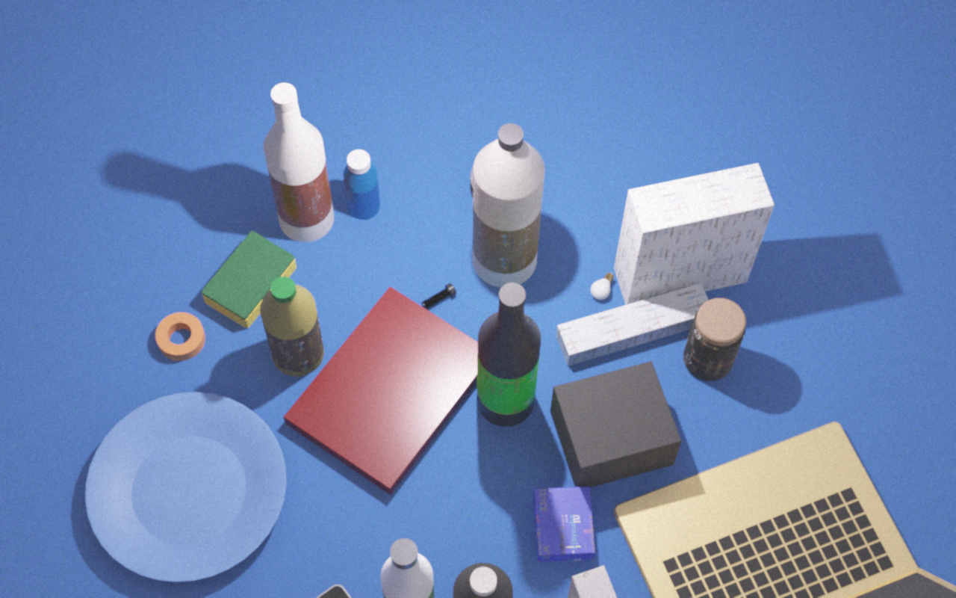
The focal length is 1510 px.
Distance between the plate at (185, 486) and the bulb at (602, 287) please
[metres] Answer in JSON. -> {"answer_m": 0.60}
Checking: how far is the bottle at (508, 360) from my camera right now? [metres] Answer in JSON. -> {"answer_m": 1.79}
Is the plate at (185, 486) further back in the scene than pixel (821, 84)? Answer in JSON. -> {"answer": false}
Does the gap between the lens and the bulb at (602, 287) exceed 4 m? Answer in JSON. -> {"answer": false}
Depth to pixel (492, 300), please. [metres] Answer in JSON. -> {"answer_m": 2.04}
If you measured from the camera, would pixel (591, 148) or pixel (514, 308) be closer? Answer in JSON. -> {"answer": "pixel (514, 308)"}
